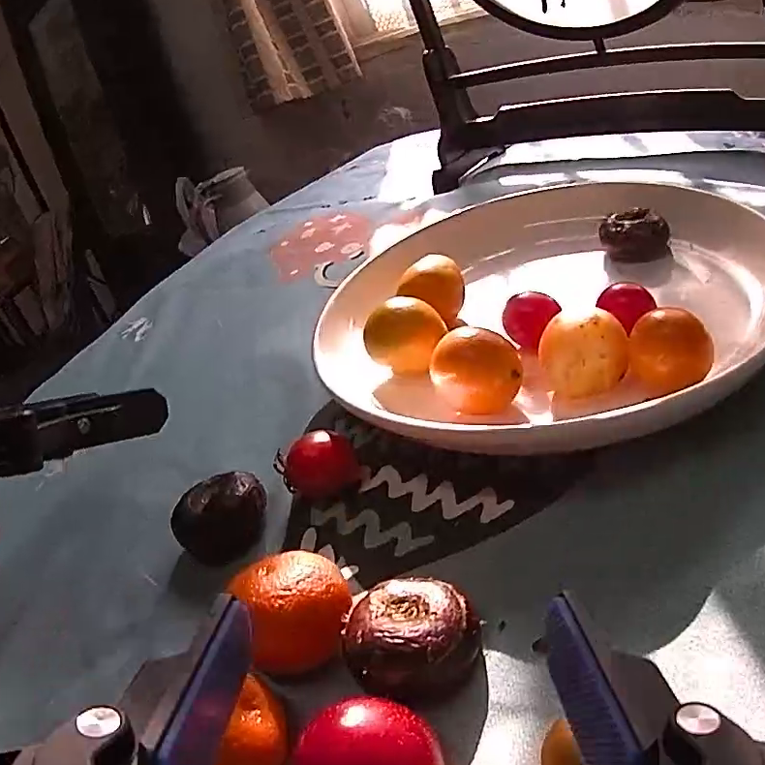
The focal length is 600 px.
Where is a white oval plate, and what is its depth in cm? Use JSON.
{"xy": [749, 248], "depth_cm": 27.1}
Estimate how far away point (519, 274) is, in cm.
34.9
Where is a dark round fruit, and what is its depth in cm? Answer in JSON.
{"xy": [411, 637], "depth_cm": 16.5}
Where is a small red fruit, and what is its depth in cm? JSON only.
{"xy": [321, 463], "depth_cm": 25.0}
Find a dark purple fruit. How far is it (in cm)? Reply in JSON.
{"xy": [219, 514], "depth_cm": 24.2}
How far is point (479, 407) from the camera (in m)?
0.242
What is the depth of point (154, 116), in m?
1.401
